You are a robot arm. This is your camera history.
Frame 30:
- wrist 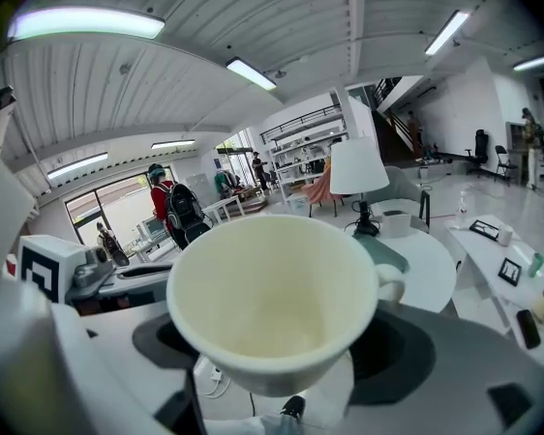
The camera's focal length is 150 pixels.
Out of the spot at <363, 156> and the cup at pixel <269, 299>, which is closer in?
The cup at pixel <269, 299> is closer to the camera.
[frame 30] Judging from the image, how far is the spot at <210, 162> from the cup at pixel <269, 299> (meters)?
approx 5.66 metres
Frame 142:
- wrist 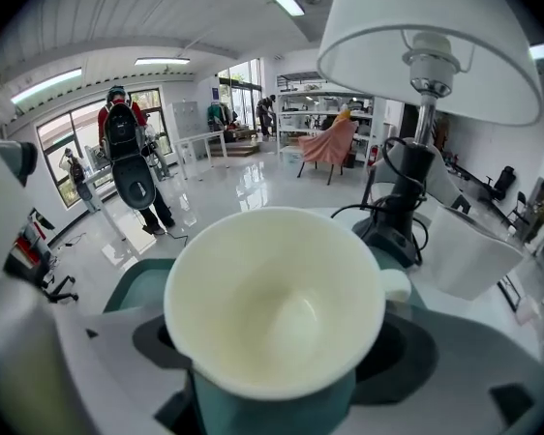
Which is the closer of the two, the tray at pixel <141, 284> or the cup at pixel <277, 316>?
The cup is closer.
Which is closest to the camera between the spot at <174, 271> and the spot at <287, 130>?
Should be the spot at <174, 271>.
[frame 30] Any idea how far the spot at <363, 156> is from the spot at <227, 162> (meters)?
Just about 5.31 metres.
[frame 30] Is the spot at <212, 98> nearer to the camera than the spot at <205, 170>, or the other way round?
Looks like the spot at <212, 98>.
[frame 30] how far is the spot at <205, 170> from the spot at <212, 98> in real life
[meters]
The distance is about 2.80 metres.
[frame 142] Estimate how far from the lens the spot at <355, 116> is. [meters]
Roughly 2.29 metres from the viewpoint.
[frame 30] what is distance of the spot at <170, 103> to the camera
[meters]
Maybe 1.97 metres.
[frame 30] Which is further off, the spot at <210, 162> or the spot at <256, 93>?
The spot at <210, 162> is more distant.
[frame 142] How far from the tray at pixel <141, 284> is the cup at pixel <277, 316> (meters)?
It comes to 0.18 metres.
